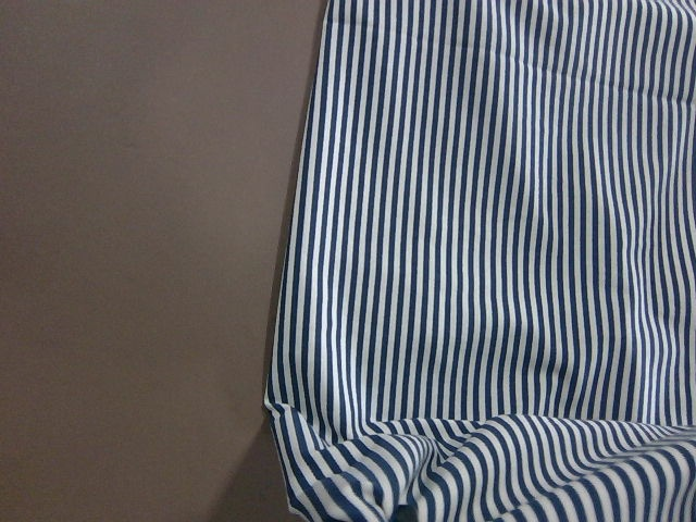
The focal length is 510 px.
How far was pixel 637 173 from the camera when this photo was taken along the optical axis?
315mm

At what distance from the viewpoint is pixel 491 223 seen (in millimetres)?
290

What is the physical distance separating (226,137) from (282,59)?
5.2 cm

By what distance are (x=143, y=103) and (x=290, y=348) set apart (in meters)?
0.14

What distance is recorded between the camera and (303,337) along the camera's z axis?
0.25m

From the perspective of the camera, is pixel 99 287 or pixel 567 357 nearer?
pixel 99 287

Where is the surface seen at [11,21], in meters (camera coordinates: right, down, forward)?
(-0.167, -0.120, 0.248)

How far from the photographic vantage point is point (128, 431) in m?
0.23

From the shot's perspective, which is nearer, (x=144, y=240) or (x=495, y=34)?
(x=144, y=240)

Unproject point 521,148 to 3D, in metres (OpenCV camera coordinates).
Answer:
(0.101, -0.067, 0.295)

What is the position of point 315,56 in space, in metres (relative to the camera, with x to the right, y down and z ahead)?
(-0.017, -0.110, 0.269)

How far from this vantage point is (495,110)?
0.957 ft

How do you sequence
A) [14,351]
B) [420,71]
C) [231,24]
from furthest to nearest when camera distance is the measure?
[420,71]
[231,24]
[14,351]

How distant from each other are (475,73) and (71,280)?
24.2cm

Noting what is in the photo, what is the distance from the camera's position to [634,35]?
1.037 ft

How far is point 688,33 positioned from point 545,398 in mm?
249

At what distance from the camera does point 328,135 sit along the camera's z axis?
0.871 feet

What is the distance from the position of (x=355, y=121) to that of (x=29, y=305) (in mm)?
183

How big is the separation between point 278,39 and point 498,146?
135 mm

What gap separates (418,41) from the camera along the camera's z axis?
0.29 metres

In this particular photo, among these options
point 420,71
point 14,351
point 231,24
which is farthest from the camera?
point 420,71

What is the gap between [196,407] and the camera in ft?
0.79

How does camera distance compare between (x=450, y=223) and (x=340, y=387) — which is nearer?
(x=340, y=387)
